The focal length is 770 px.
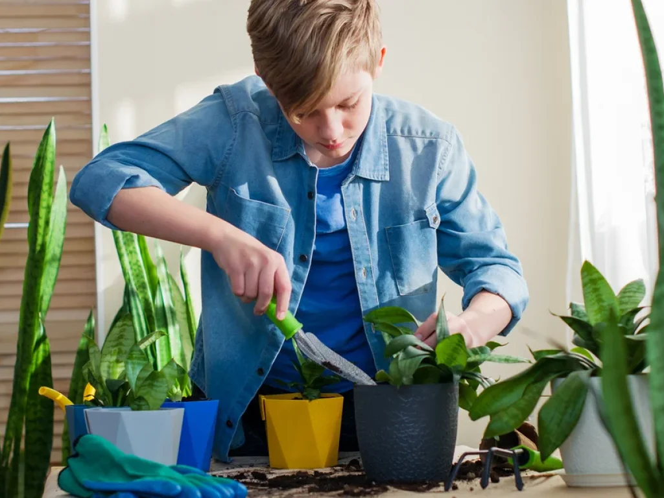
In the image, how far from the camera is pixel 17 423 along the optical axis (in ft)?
6.77

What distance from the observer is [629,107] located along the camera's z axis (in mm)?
1841

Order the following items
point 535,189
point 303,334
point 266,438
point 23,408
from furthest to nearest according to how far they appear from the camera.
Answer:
point 535,189 > point 23,408 > point 266,438 > point 303,334

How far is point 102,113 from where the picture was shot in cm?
252

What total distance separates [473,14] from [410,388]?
1.98m

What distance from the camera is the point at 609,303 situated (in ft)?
2.54

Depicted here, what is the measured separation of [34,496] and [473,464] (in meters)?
1.54

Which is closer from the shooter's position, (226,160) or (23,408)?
(226,160)

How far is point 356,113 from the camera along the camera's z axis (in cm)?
111

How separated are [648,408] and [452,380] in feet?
0.66

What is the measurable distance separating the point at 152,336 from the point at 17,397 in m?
1.13

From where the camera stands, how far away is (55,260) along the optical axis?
7.07 ft

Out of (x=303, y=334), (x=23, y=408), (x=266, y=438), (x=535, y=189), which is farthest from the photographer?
(x=535, y=189)

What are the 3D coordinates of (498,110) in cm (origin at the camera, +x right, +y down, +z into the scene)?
(54, -45, 250)

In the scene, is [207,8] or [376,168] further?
[207,8]

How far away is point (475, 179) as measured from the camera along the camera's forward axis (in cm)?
133

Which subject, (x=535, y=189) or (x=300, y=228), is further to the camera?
(x=535, y=189)

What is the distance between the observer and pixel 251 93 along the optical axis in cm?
135

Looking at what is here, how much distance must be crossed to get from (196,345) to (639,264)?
1054 millimetres

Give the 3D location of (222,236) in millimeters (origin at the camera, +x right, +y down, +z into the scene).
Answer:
(-142, -16, 1010)

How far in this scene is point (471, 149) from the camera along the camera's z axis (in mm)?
2503

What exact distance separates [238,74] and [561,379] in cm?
199

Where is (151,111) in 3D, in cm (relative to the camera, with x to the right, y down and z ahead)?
(-58, -44, 252)
